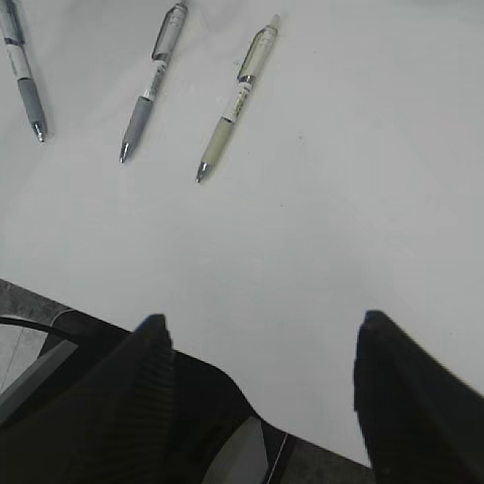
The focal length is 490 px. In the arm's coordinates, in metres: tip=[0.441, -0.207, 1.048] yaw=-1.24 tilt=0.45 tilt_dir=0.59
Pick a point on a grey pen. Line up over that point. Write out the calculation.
Grey pen: pixel (173, 22)
Where the gripper would land: (297, 257)
Error right in the picture ≈ -0.100 m
Error up in the picture ≈ 0.192 m
Picture right, in the arm's axes = (cos(yaw), sin(yaw)) = (cos(-1.24), sin(-1.24)) = (0.325, -0.946)
Picture up, in the arm's axes = (-sin(yaw), cos(yaw)) = (0.946, 0.325)
Move = error right · picture right + error up · picture up = -0.100 · (0.325, -0.946) + 0.192 · (0.946, 0.325) = (0.149, 0.157) m
New position = tip + move = (0.441, -0.207) + (0.149, 0.157) = (0.590, -0.050) m
Length of the move = √(0.149² + 0.157²) = 0.216 m
Lined up before the move (within 0.02 m)? 0.216 ≥ 0.02, so no
